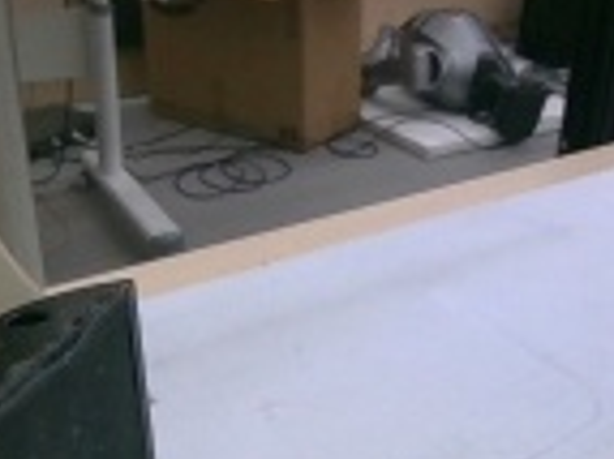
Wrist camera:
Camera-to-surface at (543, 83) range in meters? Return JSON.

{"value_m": 2.72}

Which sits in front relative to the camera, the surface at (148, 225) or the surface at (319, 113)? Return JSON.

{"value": "surface at (148, 225)"}

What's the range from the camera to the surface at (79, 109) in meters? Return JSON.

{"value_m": 2.67}

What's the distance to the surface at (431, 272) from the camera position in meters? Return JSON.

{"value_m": 0.60}

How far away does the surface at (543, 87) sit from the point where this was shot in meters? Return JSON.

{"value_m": 2.71}

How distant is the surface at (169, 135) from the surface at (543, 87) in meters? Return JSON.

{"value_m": 1.08}

